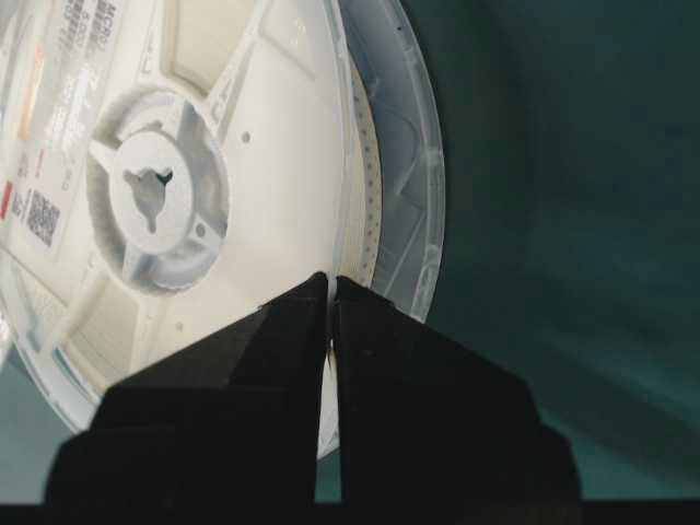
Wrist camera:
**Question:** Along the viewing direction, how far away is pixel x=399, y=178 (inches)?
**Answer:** About 6.5 inches.

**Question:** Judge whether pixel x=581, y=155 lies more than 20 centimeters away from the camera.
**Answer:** No

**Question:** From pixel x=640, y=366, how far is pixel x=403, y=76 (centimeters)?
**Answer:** I get 8.0 centimeters.

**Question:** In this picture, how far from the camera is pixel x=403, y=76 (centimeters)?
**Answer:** 15.9 centimeters, roughly.

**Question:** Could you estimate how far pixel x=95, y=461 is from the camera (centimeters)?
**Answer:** Around 8.0 centimeters.

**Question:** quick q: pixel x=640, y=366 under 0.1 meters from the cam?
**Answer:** No

